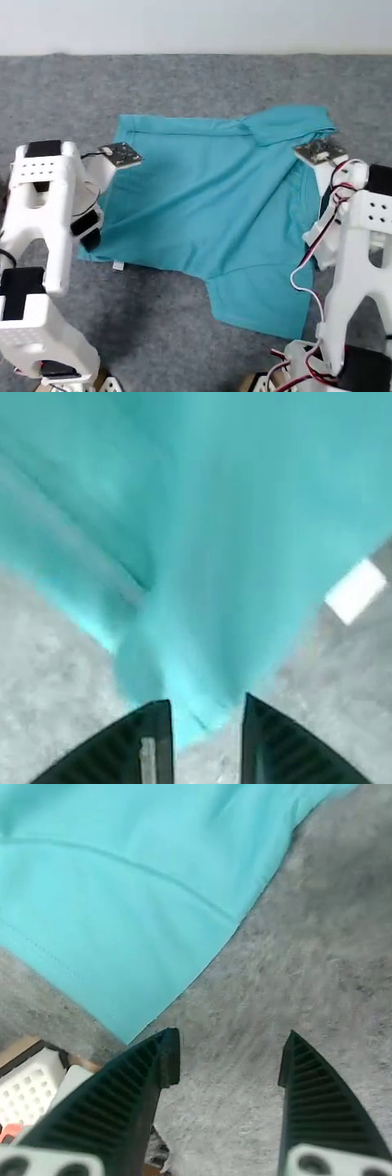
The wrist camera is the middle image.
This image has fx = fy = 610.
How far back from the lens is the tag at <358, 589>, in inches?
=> 6.3
